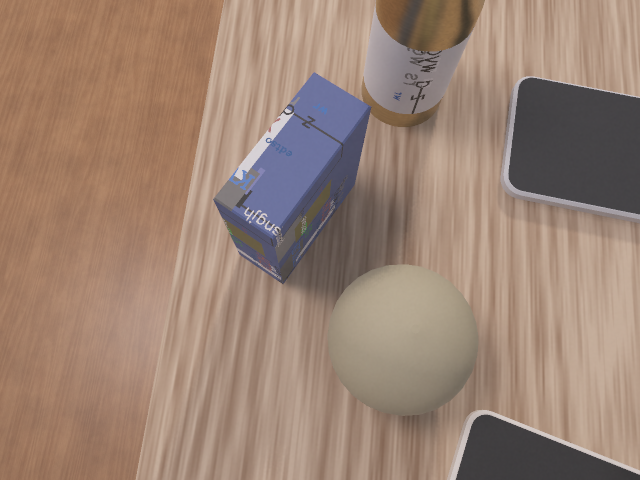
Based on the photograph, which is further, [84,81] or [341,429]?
[84,81]

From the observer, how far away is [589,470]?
0.252 m

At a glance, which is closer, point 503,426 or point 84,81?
point 503,426

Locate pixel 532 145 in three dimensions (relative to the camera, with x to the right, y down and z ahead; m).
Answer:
(0.118, -0.053, 0.299)

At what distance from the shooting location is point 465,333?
8.61 inches

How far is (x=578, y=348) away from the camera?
27.6 centimetres

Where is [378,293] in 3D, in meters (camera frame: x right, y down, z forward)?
(0.024, 0.022, 0.221)

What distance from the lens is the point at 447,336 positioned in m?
0.213

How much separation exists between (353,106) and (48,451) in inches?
37.16

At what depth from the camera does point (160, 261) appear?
1017 mm

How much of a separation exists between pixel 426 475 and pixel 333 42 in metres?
0.245

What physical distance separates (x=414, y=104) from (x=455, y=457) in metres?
0.178

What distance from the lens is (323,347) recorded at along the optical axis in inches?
10.78

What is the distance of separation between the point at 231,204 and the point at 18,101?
1.108m

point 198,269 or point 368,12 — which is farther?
point 368,12

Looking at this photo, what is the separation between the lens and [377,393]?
0.714 ft

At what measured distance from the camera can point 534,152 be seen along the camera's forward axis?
0.978 ft
